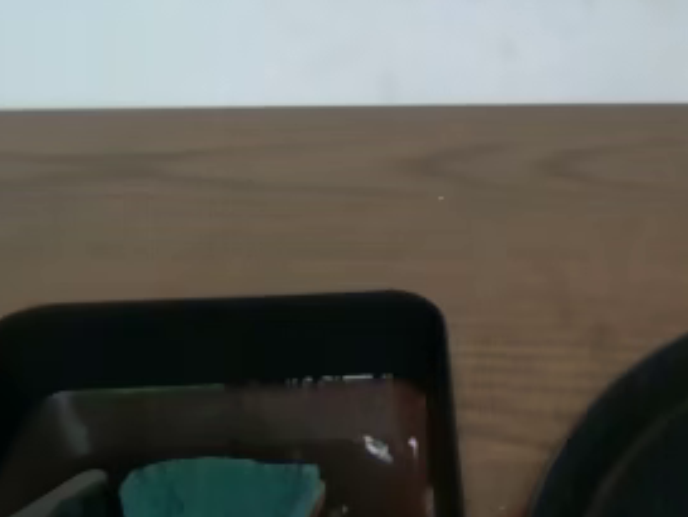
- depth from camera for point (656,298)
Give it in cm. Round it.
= 39
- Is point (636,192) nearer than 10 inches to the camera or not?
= no
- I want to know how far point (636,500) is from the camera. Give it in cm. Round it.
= 29
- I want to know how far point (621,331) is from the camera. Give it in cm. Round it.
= 37
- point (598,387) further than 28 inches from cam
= no
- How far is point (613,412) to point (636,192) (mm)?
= 210
